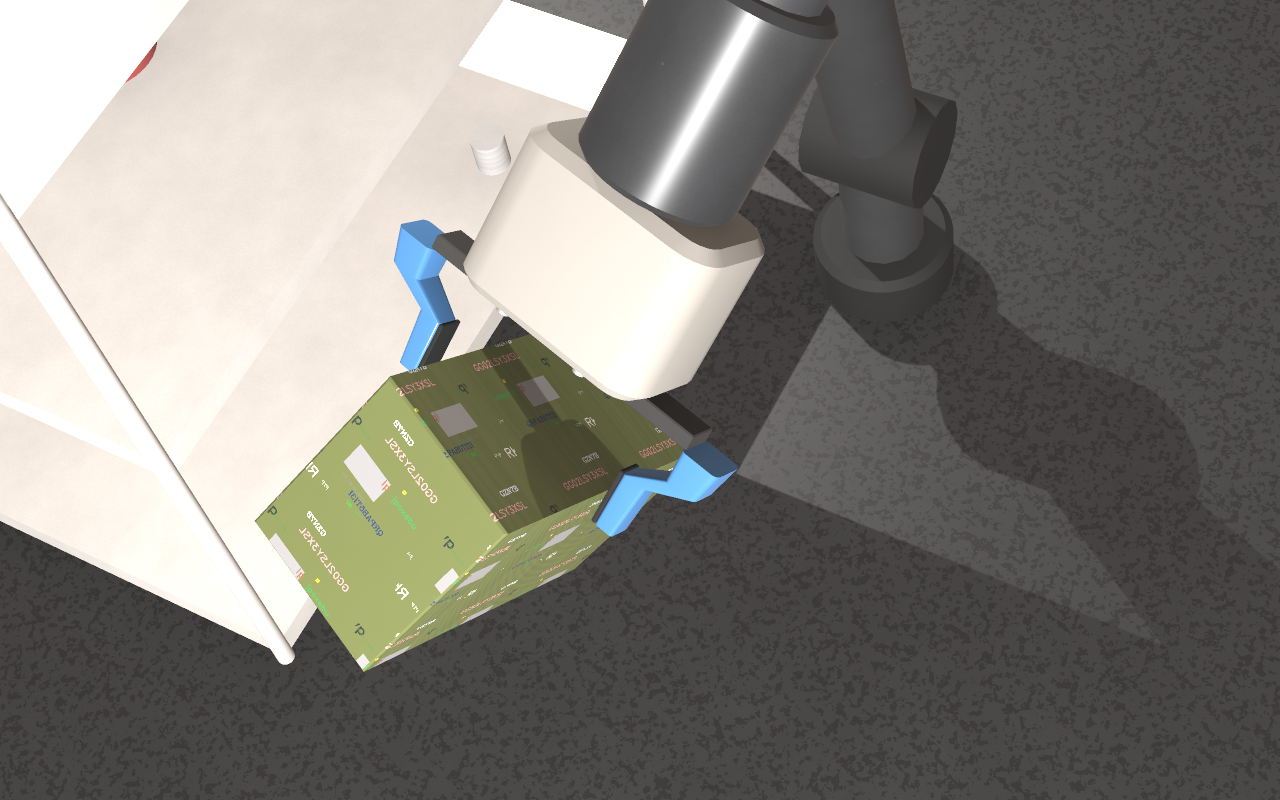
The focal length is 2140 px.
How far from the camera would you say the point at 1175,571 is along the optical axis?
1006 millimetres

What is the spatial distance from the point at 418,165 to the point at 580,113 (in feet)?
0.305

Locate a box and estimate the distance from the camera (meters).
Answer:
(456, 494), 0.672 meters

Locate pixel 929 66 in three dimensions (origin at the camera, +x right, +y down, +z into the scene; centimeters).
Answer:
(15.9, -18.3, 117.8)

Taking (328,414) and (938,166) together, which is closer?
(938,166)

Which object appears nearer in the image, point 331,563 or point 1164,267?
point 331,563

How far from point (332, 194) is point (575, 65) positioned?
0.288 metres

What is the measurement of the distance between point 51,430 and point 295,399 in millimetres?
129

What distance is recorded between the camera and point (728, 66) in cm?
64.4

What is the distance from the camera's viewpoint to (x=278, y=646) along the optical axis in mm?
1023

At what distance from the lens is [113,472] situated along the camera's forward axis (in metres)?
1.092

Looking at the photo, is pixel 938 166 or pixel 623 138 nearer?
pixel 623 138

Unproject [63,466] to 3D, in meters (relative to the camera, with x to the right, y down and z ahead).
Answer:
(-0.295, 0.034, 1.098)

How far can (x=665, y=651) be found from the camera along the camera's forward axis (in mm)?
1018

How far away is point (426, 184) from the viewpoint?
45.73 inches

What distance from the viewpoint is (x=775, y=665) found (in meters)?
1.007

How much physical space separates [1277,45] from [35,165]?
700 mm

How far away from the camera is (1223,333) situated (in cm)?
106.8
